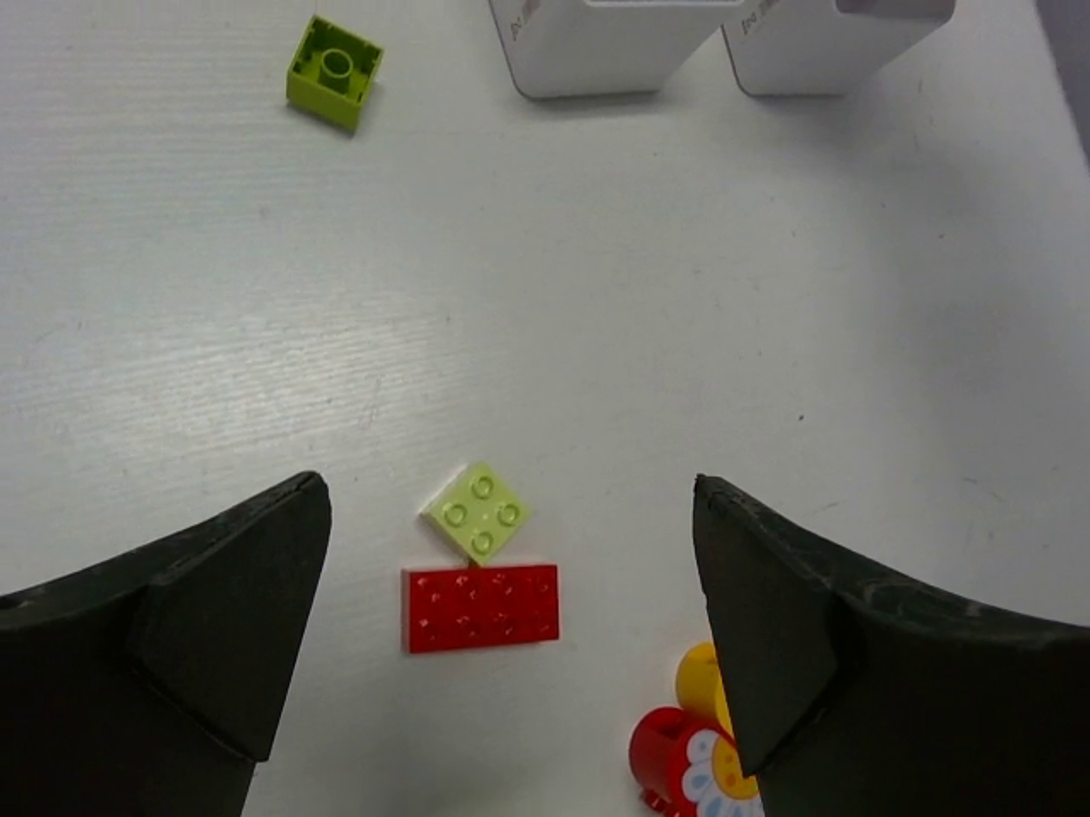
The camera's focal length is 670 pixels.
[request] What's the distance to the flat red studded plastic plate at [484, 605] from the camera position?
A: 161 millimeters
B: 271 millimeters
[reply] B
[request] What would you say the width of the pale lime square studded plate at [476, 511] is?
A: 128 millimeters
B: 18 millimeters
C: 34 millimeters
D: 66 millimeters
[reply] C
